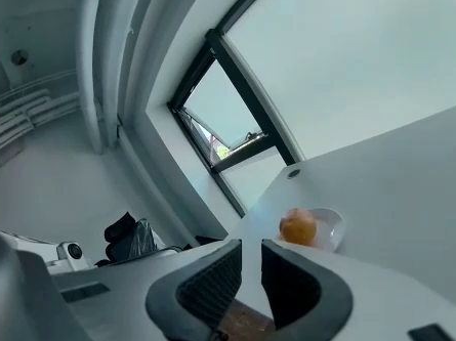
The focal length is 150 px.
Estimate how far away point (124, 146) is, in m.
1.626
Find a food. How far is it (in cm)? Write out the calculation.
Location: (297, 228)
Edges: (280, 224), (317, 229)
Apparent size = sqrt((317 - 280)**2 + (229 - 224)**2) = 37 px
Real size ~ 6.9 cm
Distance = focal length * real size / apparent size = 150 * 6.9 / 37 = 28.0 cm
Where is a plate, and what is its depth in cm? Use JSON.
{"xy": [331, 226], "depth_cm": 27.1}
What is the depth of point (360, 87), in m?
0.688
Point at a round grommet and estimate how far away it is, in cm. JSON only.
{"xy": [296, 172], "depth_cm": 63.1}
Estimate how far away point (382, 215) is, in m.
0.217
